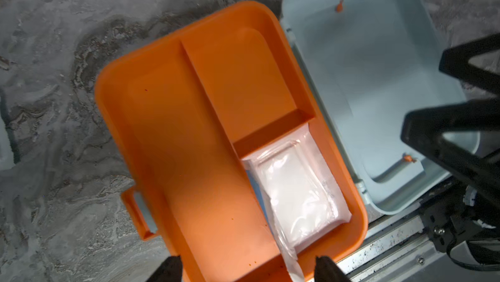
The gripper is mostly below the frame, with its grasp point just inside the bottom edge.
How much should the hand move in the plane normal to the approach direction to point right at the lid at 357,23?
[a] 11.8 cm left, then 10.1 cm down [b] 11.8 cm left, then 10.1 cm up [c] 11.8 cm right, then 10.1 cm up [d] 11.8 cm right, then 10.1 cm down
c
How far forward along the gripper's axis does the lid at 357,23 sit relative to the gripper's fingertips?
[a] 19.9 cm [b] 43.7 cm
a
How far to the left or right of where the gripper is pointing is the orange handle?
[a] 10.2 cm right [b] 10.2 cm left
b
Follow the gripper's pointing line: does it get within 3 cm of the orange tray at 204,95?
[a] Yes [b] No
b
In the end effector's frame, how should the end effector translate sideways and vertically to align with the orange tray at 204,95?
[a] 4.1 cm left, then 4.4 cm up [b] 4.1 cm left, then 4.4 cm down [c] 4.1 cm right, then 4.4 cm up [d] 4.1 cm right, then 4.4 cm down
a
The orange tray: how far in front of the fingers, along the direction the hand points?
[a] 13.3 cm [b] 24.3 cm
a
